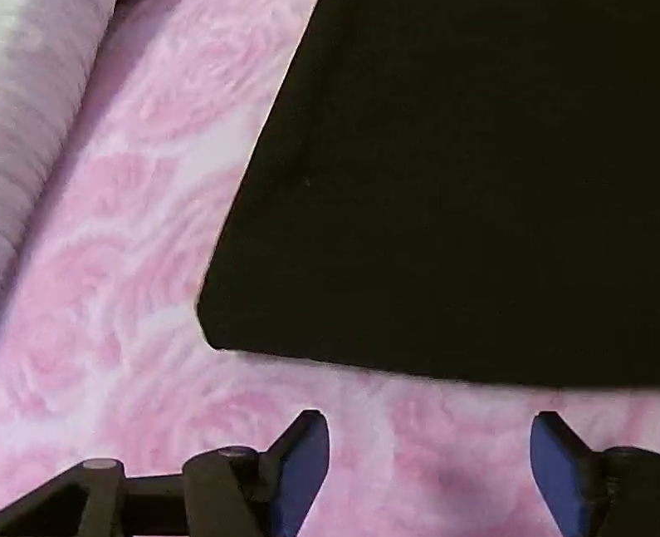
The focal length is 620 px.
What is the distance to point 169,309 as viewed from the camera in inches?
12.02

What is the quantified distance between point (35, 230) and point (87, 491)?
14.94 inches

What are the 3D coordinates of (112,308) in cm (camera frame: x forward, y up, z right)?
(32.9, -2.1, -12.2)

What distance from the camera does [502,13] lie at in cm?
28.3

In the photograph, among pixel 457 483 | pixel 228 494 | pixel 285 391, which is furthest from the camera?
pixel 285 391

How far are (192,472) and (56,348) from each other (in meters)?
0.279

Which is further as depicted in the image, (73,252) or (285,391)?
(73,252)

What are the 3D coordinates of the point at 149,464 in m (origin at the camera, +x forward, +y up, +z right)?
(0.264, -0.087, -0.084)

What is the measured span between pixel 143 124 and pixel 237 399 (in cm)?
24.0

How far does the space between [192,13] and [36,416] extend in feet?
1.099

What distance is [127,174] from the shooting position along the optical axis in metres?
0.391

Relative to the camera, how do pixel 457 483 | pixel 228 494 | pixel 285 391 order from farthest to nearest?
pixel 285 391
pixel 457 483
pixel 228 494

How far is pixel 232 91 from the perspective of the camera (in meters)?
0.379

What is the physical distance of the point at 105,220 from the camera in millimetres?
376

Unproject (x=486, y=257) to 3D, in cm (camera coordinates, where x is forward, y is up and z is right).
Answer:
(22.3, 0.4, 5.8)

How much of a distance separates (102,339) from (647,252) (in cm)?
27.1

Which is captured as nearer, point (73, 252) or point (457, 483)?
point (457, 483)

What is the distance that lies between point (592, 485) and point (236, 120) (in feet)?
1.034

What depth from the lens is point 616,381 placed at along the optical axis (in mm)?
179

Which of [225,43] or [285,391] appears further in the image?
[225,43]

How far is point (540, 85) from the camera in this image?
242mm

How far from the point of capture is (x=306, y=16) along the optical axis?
1.267ft

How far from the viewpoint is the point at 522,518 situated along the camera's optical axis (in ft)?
0.568
